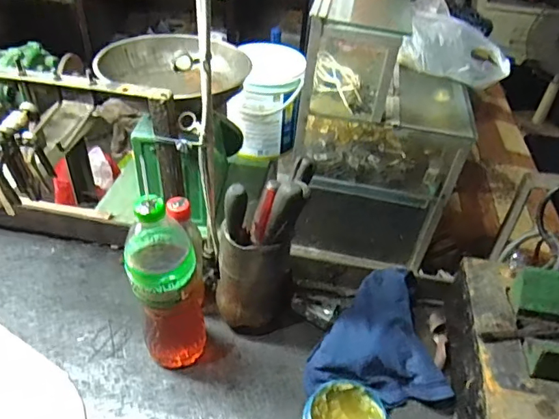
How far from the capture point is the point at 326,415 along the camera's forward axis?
54.3 centimetres

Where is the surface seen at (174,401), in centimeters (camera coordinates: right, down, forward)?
(-13.5, 24.7, 62.5)

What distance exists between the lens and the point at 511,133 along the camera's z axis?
1.16 meters

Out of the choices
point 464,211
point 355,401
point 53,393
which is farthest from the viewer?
point 464,211

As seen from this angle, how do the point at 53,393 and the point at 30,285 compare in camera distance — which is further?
the point at 30,285

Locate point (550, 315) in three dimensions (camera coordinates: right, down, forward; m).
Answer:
(0.341, 0.133, 0.619)

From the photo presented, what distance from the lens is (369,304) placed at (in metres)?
0.67

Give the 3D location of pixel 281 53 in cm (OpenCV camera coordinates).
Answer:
(0.4, -34.4, 107.3)

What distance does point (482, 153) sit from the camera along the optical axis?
1135 millimetres

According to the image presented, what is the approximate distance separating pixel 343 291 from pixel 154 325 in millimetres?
308

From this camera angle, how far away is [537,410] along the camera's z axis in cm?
52.5

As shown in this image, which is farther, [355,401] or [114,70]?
[114,70]

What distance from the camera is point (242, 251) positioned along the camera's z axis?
60.3cm

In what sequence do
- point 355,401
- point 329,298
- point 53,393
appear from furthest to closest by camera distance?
point 329,298 > point 53,393 > point 355,401

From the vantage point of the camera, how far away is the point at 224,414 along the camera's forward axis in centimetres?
61.7

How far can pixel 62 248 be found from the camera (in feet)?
2.68

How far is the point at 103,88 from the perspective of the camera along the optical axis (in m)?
0.57

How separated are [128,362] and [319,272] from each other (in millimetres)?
311

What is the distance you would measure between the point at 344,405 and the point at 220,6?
7.848 feet

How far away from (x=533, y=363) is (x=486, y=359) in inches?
1.90

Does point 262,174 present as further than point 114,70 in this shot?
Yes

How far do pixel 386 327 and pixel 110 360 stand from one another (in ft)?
1.24

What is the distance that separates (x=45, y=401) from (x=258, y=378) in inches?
10.71
